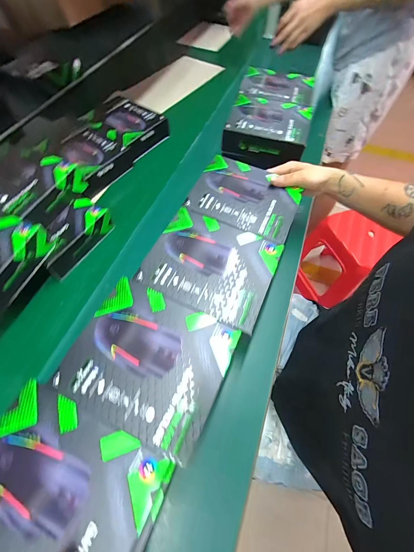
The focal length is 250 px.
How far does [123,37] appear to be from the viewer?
1.097 metres

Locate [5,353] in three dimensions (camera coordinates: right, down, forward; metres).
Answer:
(-0.367, 0.142, 0.456)

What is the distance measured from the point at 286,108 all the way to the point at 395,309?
52.5 centimetres

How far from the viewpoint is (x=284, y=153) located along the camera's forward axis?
0.558 meters

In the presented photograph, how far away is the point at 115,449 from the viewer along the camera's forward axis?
10.13 inches

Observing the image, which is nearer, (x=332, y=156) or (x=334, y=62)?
(x=334, y=62)

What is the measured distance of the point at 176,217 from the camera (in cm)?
41.2

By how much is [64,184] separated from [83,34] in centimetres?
113.1

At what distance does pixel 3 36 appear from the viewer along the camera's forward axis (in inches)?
44.82

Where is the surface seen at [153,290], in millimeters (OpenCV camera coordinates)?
(-74, 20, 346)

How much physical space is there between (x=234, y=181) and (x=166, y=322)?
0.932 ft

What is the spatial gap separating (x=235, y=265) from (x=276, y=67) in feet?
3.750

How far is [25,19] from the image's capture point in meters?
1.062

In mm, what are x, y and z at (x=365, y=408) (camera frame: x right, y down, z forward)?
(149, 125, 236)

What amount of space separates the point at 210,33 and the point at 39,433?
139.2 centimetres

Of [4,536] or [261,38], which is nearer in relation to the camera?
[4,536]

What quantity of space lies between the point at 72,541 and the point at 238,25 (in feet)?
4.470

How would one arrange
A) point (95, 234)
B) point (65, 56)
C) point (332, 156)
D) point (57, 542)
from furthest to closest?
1. point (65, 56)
2. point (332, 156)
3. point (95, 234)
4. point (57, 542)

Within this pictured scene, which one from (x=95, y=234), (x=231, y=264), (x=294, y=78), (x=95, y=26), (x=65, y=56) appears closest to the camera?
(x=231, y=264)

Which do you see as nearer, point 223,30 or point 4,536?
point 4,536

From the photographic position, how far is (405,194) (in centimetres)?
40.9

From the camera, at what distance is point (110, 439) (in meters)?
0.261

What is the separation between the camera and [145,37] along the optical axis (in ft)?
3.733
